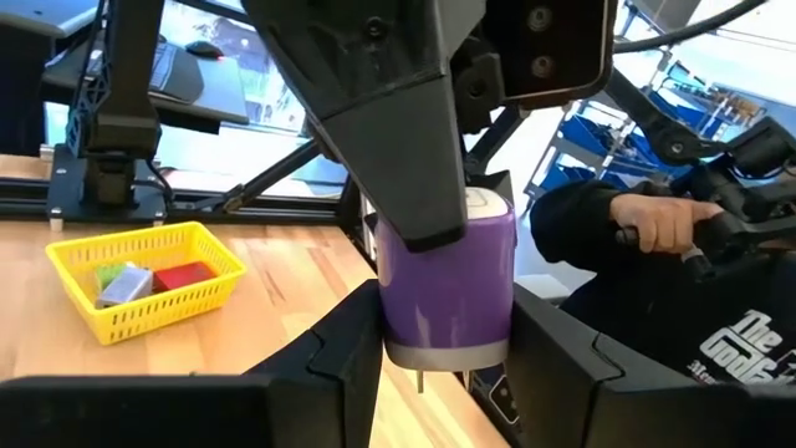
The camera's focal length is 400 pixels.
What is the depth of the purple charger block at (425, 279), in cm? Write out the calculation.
Physical size: about 2.7 cm
Edge pixels: (379, 279), (511, 279)
Apparent size = 511 - 379 = 132 px
Distance from the camera = focal length * physical size / apparent size = 400 * 2.7 / 132 = 8.2 cm
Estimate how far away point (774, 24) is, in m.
3.447
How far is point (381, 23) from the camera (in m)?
0.084
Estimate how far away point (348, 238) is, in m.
0.725
